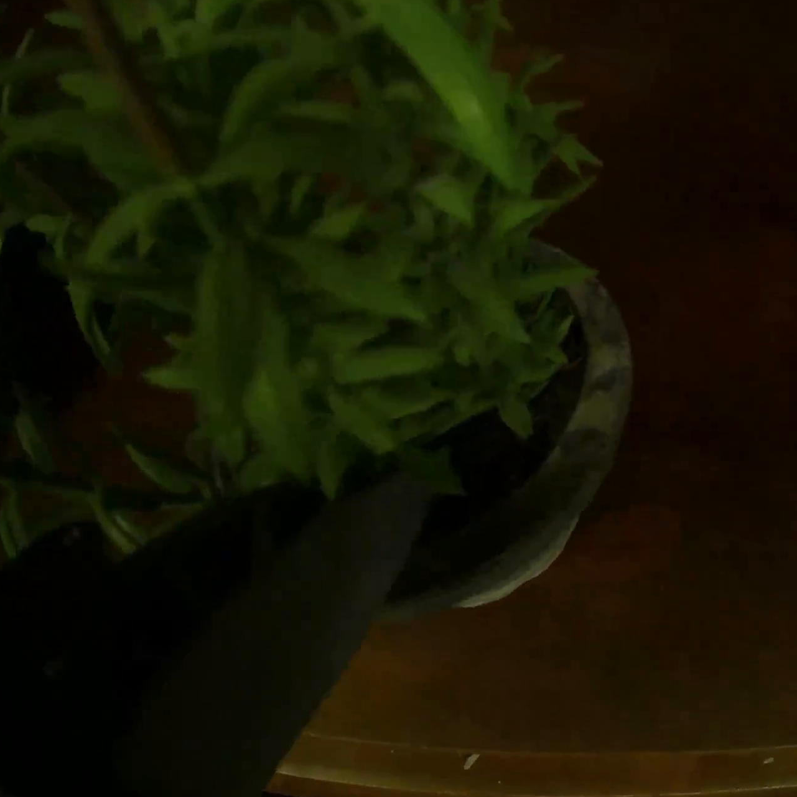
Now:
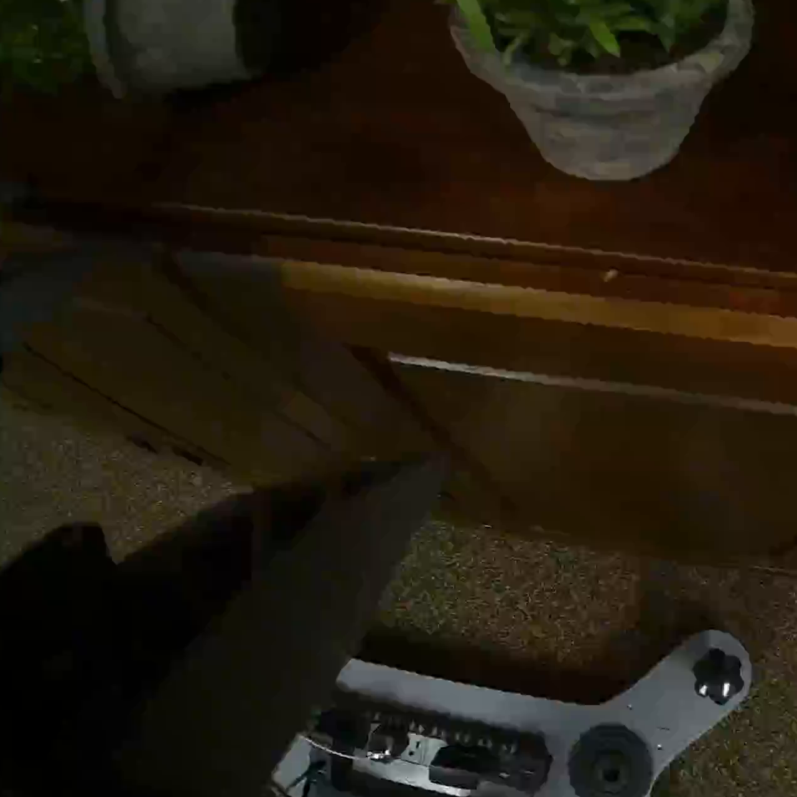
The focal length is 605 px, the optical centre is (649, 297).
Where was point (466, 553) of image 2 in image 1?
hidden
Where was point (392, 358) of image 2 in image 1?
hidden
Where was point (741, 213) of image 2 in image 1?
[640, 656]
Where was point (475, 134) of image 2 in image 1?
hidden
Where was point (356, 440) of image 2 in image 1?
hidden
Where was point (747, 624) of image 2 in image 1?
hidden
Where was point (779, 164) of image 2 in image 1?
[685, 560]
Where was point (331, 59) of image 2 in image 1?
[80, 399]
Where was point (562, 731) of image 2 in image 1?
out of view
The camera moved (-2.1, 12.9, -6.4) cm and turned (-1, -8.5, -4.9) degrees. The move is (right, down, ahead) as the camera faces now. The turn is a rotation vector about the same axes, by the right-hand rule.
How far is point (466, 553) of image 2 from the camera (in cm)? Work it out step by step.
In image 1: hidden, so can't triangulate
Depth ≈ 86.7 cm
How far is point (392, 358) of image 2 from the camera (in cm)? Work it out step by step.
In image 1: hidden, so can't triangulate
Depth ≈ 28.6 cm
